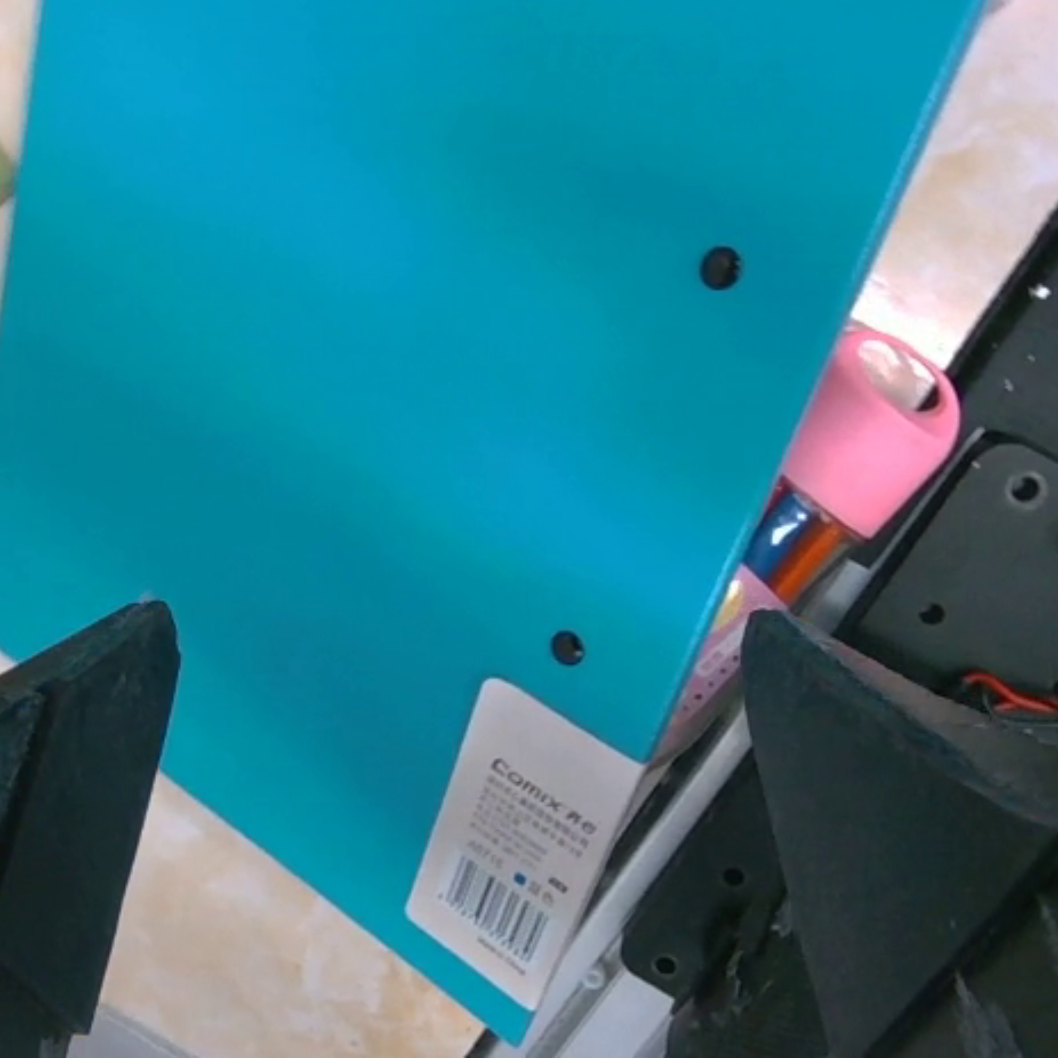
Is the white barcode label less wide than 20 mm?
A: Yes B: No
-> B: No
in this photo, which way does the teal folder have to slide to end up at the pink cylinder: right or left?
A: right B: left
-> A: right
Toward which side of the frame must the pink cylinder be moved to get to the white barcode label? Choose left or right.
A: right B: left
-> B: left
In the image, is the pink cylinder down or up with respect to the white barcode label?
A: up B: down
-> A: up
